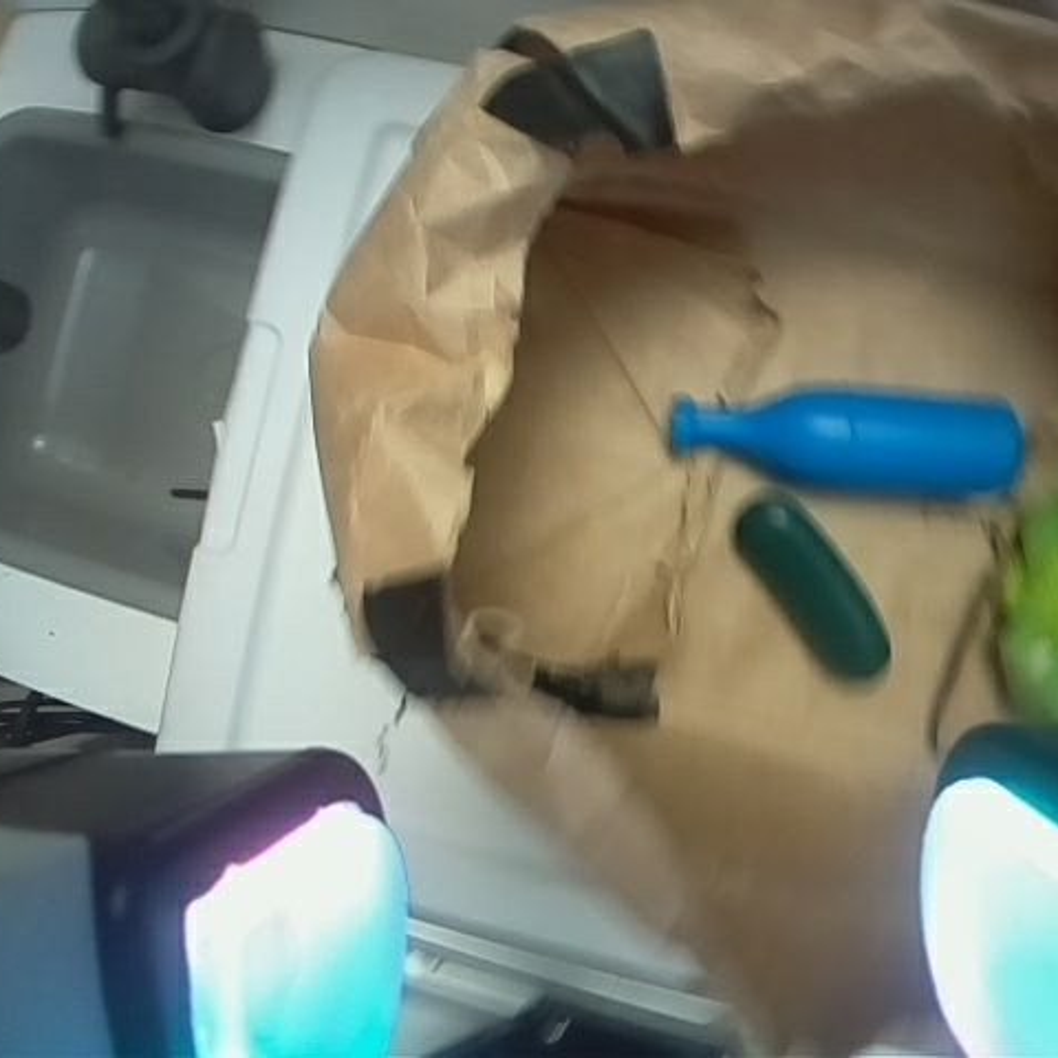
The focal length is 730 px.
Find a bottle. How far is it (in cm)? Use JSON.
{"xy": [880, 441], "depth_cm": 22.5}
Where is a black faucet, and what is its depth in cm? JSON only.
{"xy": [195, 54], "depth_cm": 23.1}
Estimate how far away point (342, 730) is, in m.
0.253
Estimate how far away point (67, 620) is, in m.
0.278
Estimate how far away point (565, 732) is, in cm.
12.7
